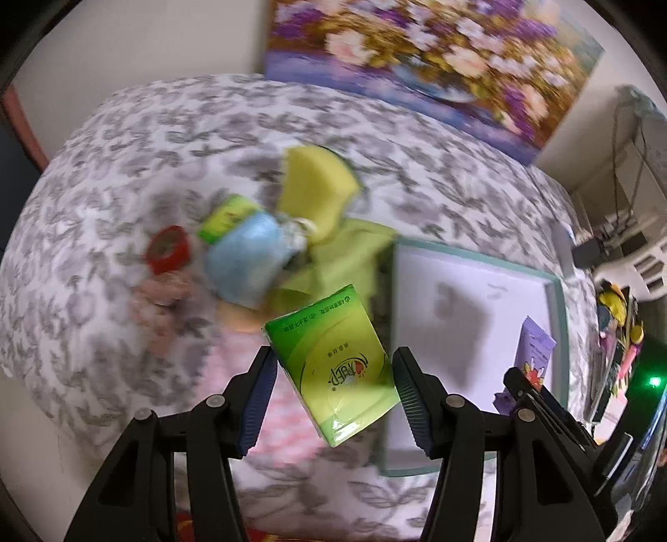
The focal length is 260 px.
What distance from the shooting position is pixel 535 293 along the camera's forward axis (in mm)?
293

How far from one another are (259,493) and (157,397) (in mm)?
137

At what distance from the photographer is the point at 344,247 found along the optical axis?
0.208m

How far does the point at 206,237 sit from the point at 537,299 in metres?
0.436

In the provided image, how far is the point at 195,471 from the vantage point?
44 mm

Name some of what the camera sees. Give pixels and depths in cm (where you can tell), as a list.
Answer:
- blue face mask (246, 261): 19.8 cm
- red tape roll (167, 250): 22.7 cm
- green tissue pack (334, 363): 10.4 cm
- floral tablecloth (125, 167)
- white tray (471, 300): 27.0 cm
- yellow sponge (315, 188): 19.0 cm

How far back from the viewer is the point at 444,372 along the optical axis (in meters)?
0.239

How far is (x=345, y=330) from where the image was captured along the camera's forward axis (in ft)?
0.359

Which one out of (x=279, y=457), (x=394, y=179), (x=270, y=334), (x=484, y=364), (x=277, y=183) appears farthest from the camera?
(x=394, y=179)

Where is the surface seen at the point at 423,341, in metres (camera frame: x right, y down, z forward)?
(0.094, 0.057, 0.247)

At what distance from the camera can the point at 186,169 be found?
0.265 metres

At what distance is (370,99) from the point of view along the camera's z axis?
379 millimetres

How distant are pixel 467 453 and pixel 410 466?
0.210 meters

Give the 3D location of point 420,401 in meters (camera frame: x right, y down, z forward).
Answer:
(0.030, 0.039, 0.077)

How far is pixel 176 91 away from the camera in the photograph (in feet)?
1.112

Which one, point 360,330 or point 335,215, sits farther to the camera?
point 335,215

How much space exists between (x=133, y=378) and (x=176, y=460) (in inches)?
3.68
